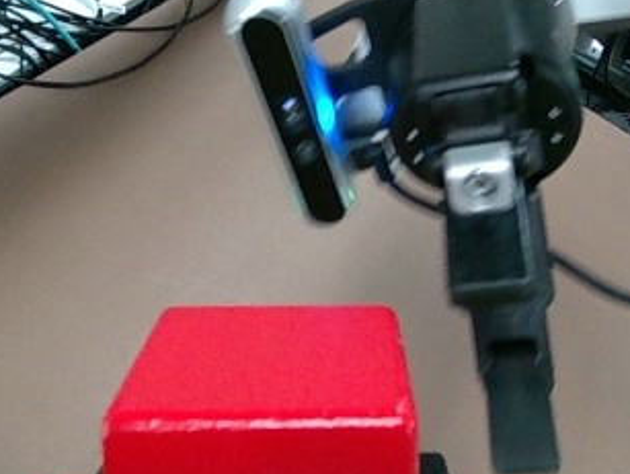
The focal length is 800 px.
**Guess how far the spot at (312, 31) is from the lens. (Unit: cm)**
34.6 centimetres

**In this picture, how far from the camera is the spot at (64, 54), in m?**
0.900 metres

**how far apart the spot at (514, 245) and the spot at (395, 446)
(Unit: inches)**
6.3 inches

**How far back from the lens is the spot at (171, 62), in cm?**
95.2 centimetres

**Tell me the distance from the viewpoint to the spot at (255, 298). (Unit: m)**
0.761 metres

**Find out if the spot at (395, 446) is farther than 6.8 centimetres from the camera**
Yes

